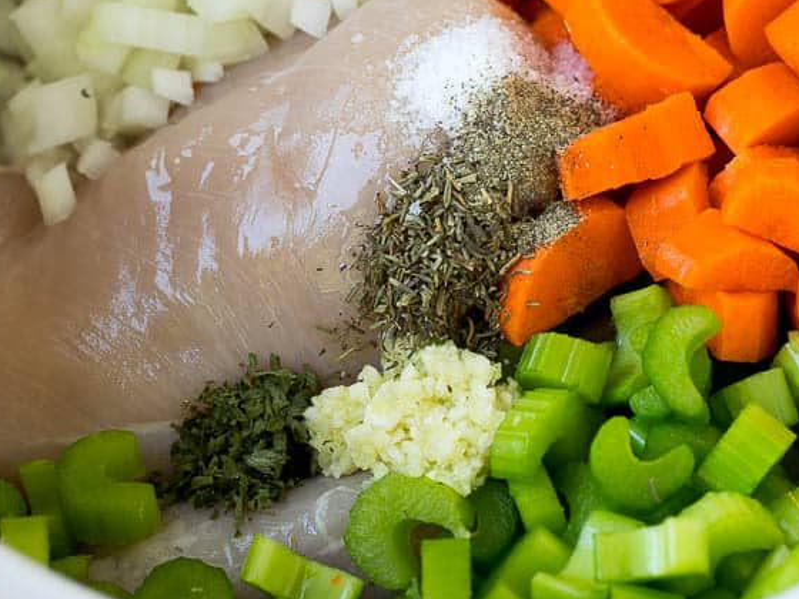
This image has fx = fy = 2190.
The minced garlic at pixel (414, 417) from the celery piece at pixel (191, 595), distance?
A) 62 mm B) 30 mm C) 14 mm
A
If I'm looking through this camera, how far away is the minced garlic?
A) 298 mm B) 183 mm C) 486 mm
C
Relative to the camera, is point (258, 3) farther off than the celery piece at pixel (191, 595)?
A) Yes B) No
A
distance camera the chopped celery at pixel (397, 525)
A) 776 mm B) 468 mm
B
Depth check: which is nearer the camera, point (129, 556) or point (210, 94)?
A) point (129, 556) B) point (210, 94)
A
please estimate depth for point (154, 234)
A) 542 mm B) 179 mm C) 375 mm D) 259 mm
A
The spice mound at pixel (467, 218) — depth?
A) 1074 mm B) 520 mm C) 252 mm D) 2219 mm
B
